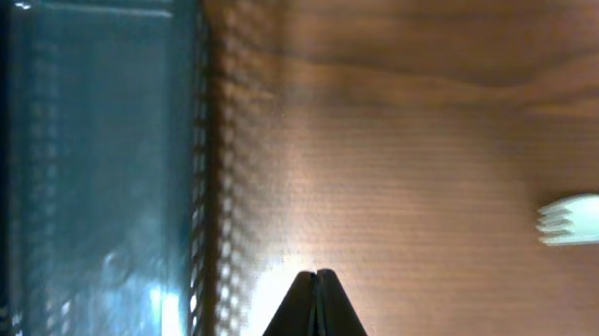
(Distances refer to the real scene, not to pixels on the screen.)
How far is the point at <191, 21> located from the point at <520, 321>?
About 25.0cm apart.
The point at <555, 330> is how far from the point at <403, 222>?
Somewhere around 11.3cm.
What's the 3D distance the point at <42, 84> to the point at <441, 236>?
Around 22.9cm.
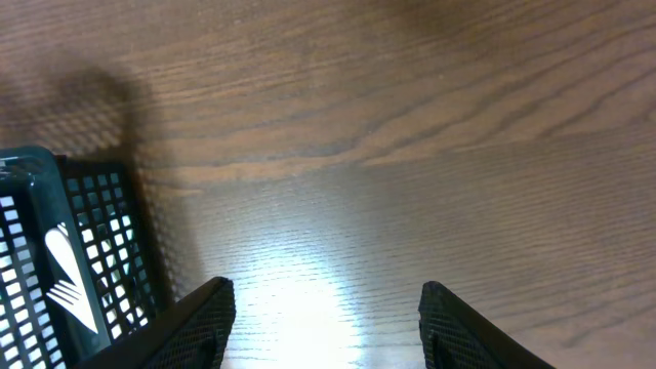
How far is the point at <511, 233> located from the point at <543, 90>?
About 11.5cm apart.
The point at <371, 21> is how far from the point at <595, 117>?
Somewhere around 18.8cm.
What's the 3D distance the point at <101, 219> to the point at <643, 123>?
Around 41.6cm.
